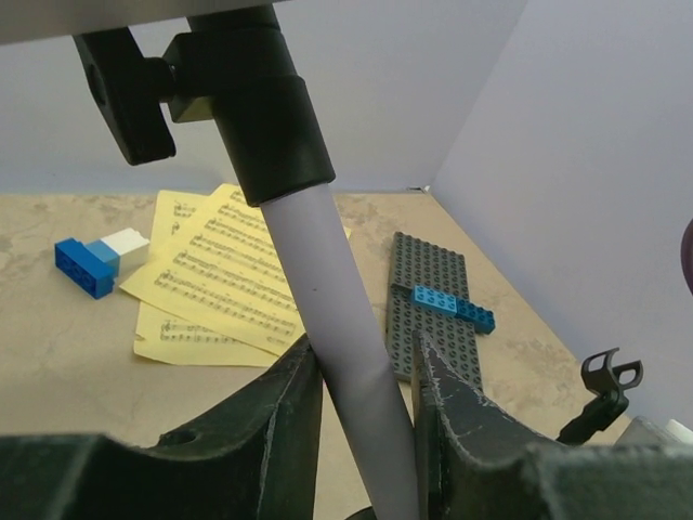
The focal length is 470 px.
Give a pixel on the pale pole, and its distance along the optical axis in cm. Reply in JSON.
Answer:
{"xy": [322, 282], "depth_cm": 11.6}

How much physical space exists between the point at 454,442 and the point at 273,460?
0.031 meters

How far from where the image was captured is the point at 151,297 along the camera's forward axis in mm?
535

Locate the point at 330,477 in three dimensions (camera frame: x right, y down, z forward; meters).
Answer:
(-0.014, 0.208, 0.445)

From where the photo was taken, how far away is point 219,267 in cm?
60.3

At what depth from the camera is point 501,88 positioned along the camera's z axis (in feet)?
2.690

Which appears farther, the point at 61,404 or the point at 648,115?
the point at 648,115

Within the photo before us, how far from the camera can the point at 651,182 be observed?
618mm

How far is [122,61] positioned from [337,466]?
1.404ft

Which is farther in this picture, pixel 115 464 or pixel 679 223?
pixel 679 223

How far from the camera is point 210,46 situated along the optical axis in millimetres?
109

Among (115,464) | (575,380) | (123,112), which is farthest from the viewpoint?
(575,380)

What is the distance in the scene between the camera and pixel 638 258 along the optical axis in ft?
2.100

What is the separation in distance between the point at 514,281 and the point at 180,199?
22.51 inches

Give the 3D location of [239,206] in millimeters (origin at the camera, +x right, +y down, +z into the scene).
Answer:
(-156, -79, 708)

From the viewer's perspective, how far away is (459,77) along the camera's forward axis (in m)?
0.809

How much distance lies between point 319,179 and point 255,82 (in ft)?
0.086

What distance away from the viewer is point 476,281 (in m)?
0.774
